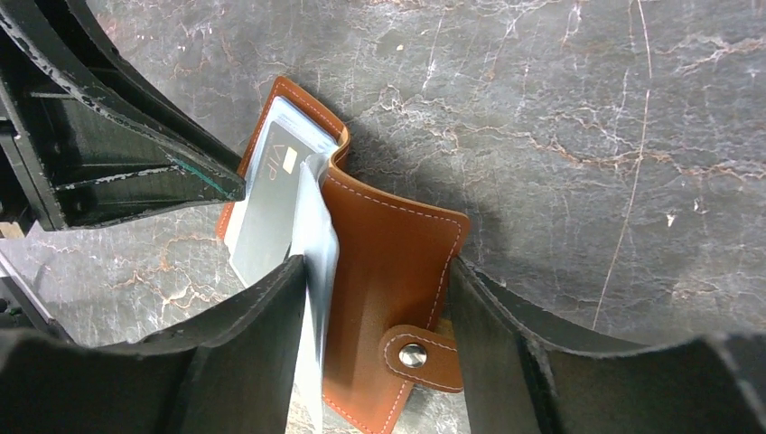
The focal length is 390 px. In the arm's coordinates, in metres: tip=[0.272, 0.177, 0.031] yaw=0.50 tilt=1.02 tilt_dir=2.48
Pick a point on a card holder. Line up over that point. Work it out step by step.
Card holder: at (400, 235)
Spot straight below the gripper: (376, 262)
Gap right in the picture ≈ 0.015 m
Gap up in the picture ≈ 0.010 m
Picture right, in the arm's axes = (cos(yaw), sin(yaw)) = (cos(0.50), sin(0.50)) = (0.878, 0.479)
Picture up, in the arm's axes = (-sin(yaw), cos(yaw)) = (-0.479, 0.878)
Move = gap right · picture right + gap up · picture up = 0.015 · (0.878, 0.479) + 0.010 · (-0.479, 0.878) = (0.008, 0.016) m
Goal = tip + move = (0.272, 0.177) + (0.008, 0.016) = (0.280, 0.193) m
Length of the move = √(0.008² + 0.016²) = 0.018 m
Lined up to begin with (within 0.02 m)? 0.018 < 0.02, so yes
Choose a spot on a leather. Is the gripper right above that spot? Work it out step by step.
Leather: at (437, 375)
Spot straight below the gripper: (376, 262)
Gap right in the picture ≈ 0.026 m
Gap up in the picture ≈ -0.038 m
Picture right, in the arm's axes = (cos(yaw), sin(yaw)) = (cos(0.50), sin(0.50)) = (0.878, 0.479)
Picture up, in the arm's axes = (-sin(yaw), cos(yaw)) = (-0.479, 0.878)
Move = gap right · picture right + gap up · picture up = 0.026 · (0.878, 0.479) + (-0.038) · (-0.479, 0.878) = (0.041, -0.021) m
Goal = tip + move = (0.272, 0.177) + (0.041, -0.021) = (0.313, 0.156) m
Length of the move = √(0.041² + (-0.021)²) = 0.046 m
Lined up (within 0.02 m)? 0.046 ≥ 0.02, so no
